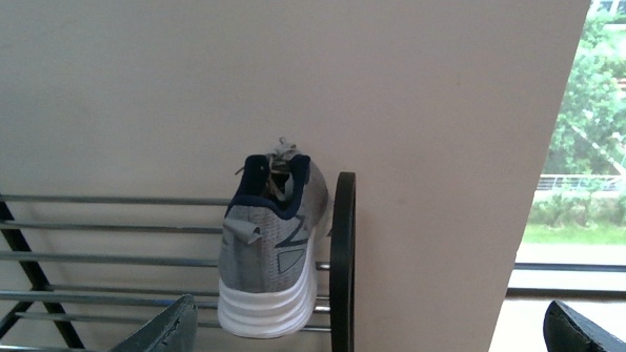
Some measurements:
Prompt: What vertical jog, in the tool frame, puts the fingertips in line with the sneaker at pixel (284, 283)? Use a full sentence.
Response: In the gripper frame, the vertical correction needed to align with the sneaker at pixel (284, 283) is 14.8 cm down.

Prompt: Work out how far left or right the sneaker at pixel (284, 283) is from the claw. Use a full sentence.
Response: The horizontal offset in the image from the tool tip to the sneaker is 5.1 cm to the left.

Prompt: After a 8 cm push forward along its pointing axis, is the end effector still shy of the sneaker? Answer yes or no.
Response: Yes

